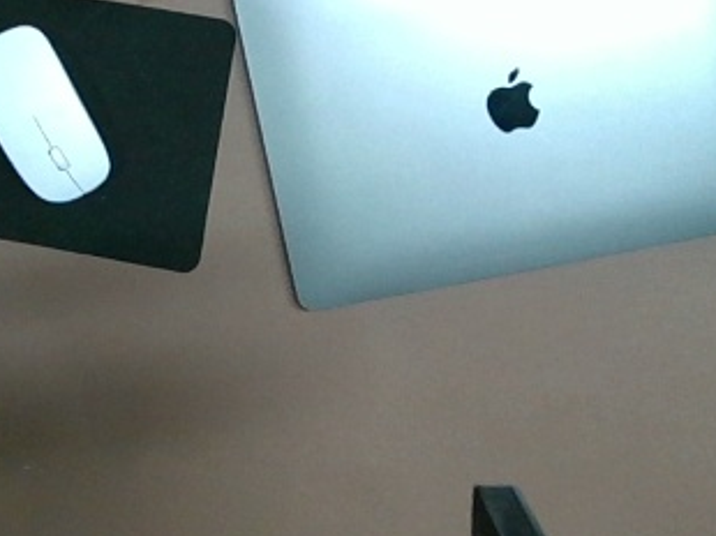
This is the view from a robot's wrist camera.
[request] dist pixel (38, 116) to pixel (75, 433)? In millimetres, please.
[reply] about 213 millimetres
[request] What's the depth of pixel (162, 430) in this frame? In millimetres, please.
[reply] about 594 millimetres
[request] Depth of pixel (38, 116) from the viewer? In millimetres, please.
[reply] about 524 millimetres
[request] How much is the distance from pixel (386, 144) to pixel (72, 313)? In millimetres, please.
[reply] about 230 millimetres
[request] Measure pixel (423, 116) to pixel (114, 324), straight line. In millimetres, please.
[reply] about 239 millimetres
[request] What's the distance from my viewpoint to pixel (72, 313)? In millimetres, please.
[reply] about 575 millimetres
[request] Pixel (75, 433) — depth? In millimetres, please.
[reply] about 593 millimetres
